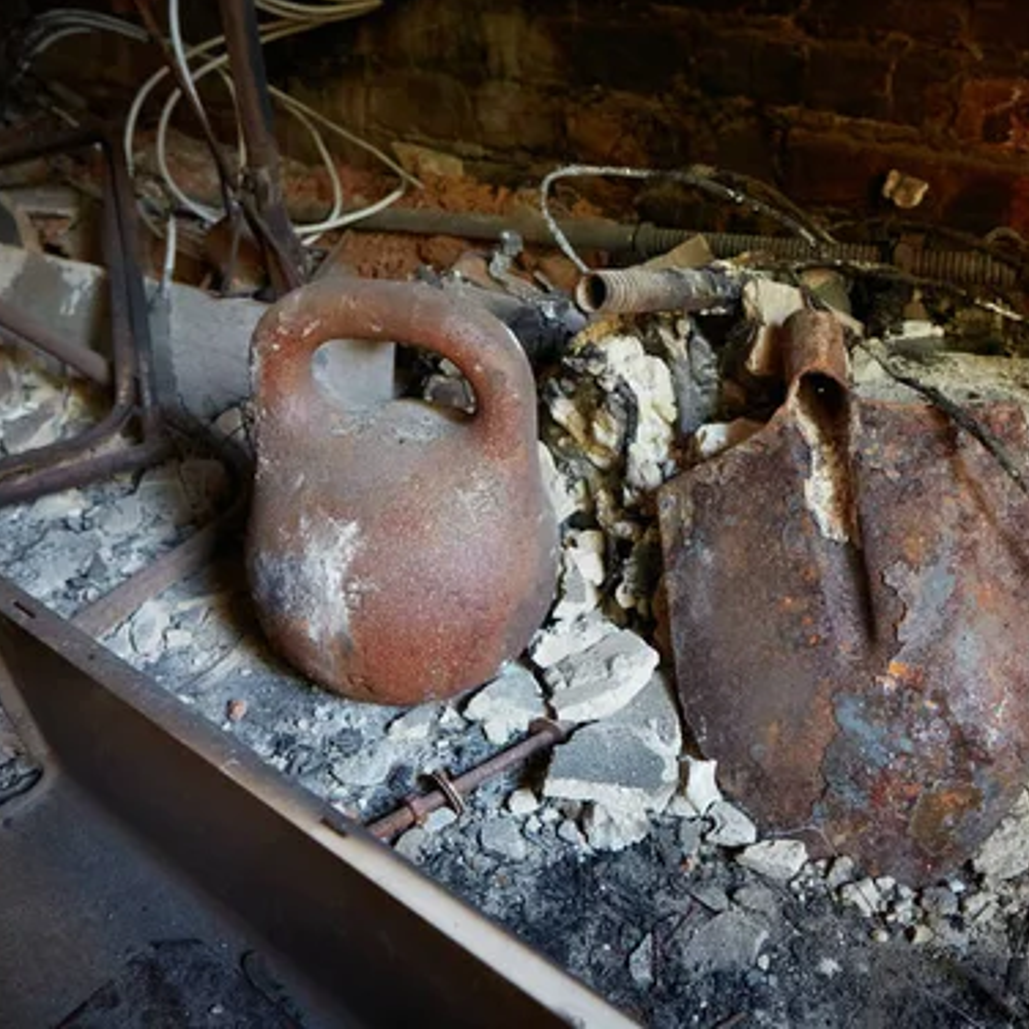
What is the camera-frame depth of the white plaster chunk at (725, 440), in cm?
63.2
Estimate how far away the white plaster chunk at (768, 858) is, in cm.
55.5
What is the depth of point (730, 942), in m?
0.526
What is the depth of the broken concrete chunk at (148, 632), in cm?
67.4
